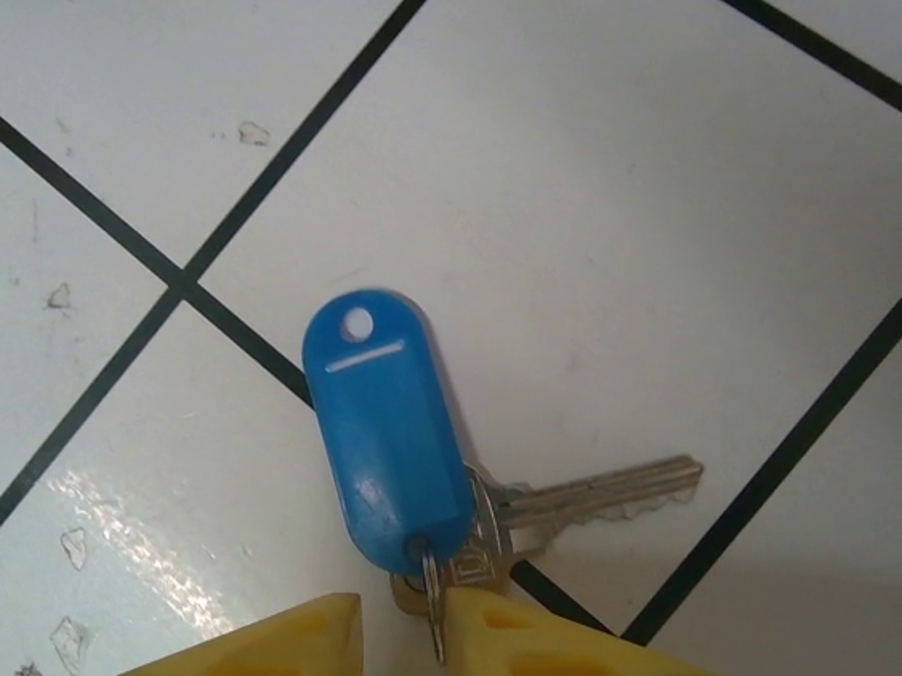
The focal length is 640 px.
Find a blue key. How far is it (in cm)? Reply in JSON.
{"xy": [377, 393], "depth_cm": 10.5}
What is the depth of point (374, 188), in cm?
11.4
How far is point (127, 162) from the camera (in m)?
0.121
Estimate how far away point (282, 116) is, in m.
0.118
